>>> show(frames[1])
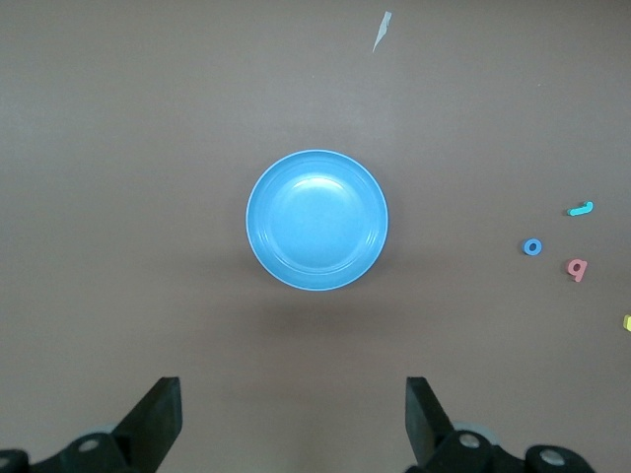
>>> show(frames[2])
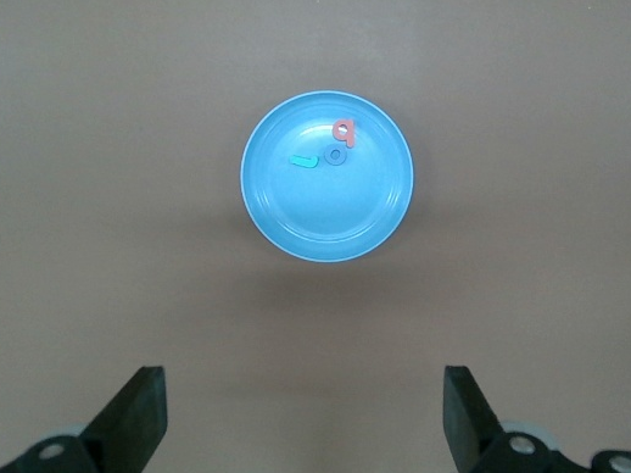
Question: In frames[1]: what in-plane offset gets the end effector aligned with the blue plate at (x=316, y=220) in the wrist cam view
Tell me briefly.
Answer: 0.7cm to the right and 5.6cm up, roughly.

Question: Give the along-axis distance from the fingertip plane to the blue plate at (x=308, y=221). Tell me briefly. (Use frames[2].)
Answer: 40.3cm or so.

